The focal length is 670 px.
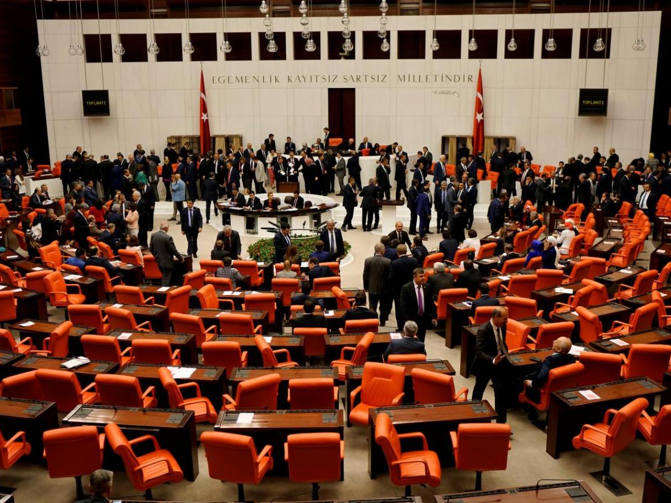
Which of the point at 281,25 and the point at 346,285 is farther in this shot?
the point at 281,25

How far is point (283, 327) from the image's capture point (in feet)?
36.1

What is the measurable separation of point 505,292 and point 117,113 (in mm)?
17663

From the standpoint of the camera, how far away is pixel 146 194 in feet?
53.5

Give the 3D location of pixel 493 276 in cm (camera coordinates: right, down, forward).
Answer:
(277, 44, 1173)

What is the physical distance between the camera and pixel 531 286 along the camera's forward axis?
10537 millimetres

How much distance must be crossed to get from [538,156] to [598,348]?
16.5 meters

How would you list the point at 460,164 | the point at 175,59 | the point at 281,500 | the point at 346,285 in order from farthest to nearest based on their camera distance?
the point at 175,59 → the point at 460,164 → the point at 346,285 → the point at 281,500

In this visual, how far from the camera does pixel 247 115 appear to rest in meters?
23.9

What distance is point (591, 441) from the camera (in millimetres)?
6177

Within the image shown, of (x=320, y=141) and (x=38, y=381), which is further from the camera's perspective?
(x=320, y=141)

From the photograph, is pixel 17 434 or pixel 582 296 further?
pixel 582 296

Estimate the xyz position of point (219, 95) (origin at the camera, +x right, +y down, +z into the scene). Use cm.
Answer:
(-411, -555, 2384)

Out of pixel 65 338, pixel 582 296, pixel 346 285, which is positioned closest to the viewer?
pixel 65 338

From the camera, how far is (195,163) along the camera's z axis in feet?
66.4

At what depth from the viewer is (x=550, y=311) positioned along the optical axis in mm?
10011

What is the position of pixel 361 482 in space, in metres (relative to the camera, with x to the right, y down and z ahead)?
(0.24, 2.16, 6.25)

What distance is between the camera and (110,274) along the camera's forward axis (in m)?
11.7

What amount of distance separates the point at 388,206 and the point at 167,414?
14.7 meters

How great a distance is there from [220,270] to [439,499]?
22.5 ft

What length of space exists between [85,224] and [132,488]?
8839mm

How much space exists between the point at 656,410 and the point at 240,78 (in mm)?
19152

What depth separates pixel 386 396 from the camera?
682 cm
